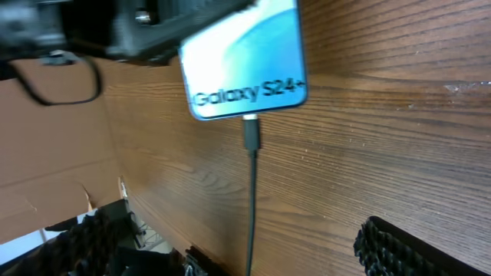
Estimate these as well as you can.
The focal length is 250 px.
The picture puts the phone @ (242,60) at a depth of 15.2cm.
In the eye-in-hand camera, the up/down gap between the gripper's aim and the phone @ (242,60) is 5.1cm up.
